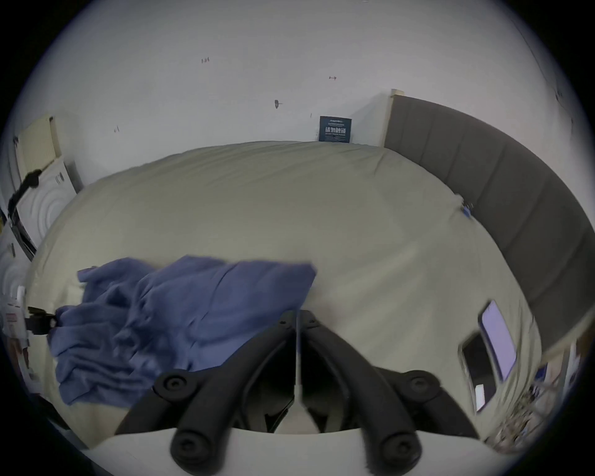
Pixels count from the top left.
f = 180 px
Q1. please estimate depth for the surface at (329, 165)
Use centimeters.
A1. Roughly 55.4 centimeters.

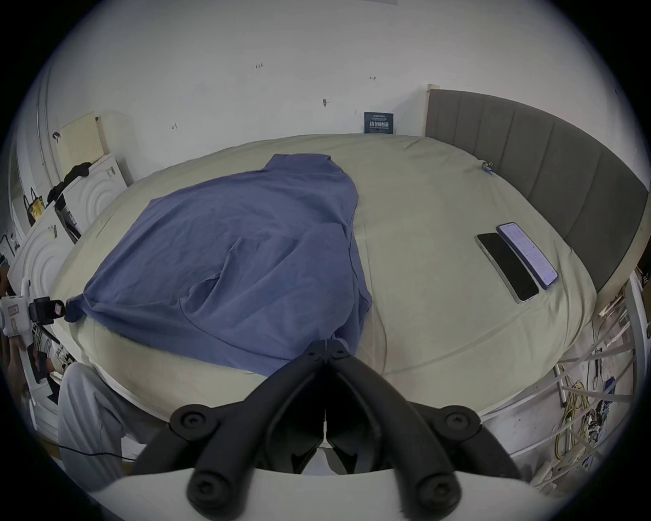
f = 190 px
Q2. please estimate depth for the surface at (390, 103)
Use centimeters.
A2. Roughly 80.2 centimeters.

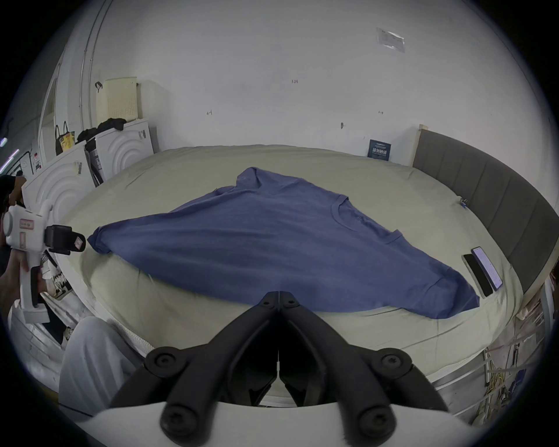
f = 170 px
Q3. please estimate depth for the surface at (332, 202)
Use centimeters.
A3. Roughly 39.5 centimeters.

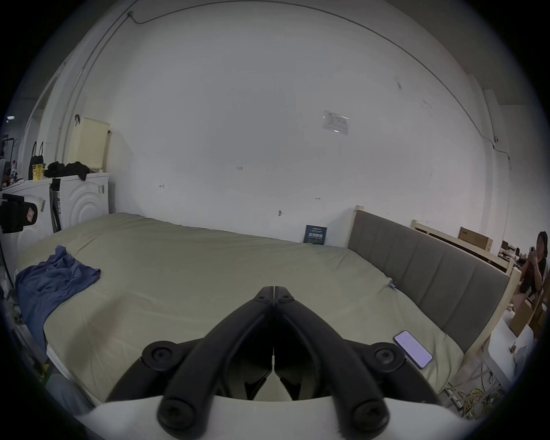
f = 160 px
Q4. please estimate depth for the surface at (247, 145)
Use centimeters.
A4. Roughly 106.9 centimeters.

